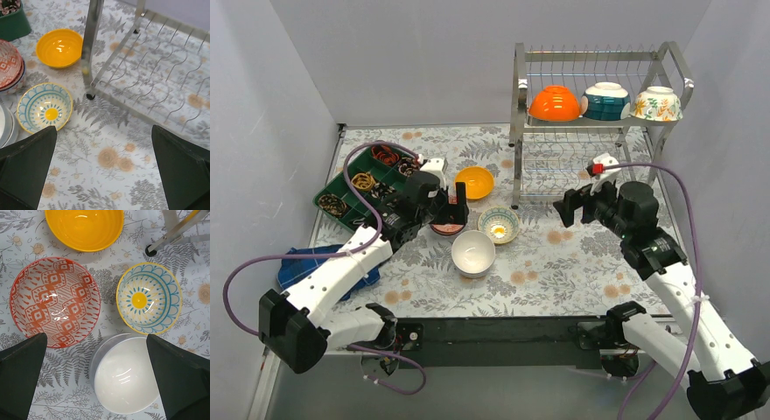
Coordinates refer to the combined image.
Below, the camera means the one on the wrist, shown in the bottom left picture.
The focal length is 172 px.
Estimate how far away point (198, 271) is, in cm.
37.2
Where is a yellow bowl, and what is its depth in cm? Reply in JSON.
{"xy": [84, 227], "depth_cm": 30.6}
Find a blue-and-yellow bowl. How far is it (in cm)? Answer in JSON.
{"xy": [149, 298], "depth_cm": 33.4}
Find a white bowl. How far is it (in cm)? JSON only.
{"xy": [124, 372], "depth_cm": 29.7}
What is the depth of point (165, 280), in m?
0.307
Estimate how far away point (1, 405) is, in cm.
8.1
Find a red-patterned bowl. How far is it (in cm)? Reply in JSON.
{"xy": [54, 302], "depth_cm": 26.4}
